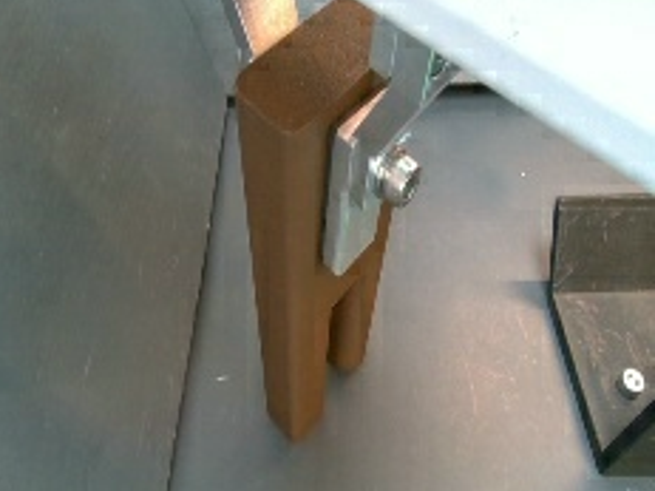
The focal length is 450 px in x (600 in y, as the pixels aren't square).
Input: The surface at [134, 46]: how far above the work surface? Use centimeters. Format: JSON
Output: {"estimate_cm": 6.5}
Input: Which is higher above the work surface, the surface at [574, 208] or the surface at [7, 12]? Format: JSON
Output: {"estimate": "surface at [7, 12]"}
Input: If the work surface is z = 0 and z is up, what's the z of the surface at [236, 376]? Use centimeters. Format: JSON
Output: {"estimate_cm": 0.0}
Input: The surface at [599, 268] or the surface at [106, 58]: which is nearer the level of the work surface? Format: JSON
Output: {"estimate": "surface at [599, 268]"}
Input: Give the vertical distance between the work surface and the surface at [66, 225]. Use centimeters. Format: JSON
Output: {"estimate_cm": 6.8}
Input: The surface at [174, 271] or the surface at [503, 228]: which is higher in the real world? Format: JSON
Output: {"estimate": "surface at [174, 271]"}
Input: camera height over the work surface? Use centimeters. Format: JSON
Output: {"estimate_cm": 21.7}
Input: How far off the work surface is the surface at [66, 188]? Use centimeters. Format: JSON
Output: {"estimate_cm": 7.2}
